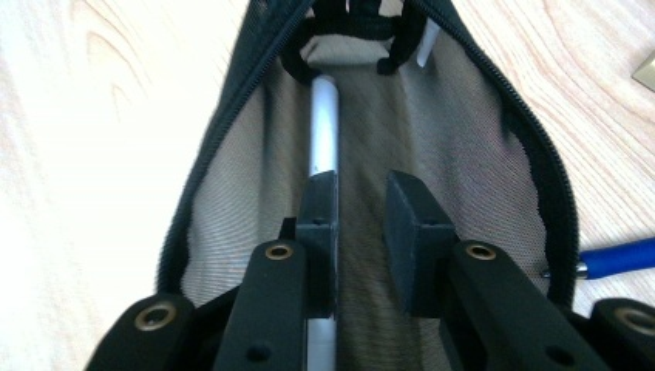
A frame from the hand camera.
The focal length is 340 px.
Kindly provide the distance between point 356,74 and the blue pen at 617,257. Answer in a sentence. They're about 0.14 m apart.
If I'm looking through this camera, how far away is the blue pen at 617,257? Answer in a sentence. Its depth is about 0.14 m.
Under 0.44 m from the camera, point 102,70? Yes
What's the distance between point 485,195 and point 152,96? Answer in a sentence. They're about 0.17 m apart.
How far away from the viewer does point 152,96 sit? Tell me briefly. Estimated at 0.18 m.
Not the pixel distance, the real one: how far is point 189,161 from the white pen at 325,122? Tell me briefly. Just about 0.07 m.
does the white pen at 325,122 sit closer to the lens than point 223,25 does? Yes
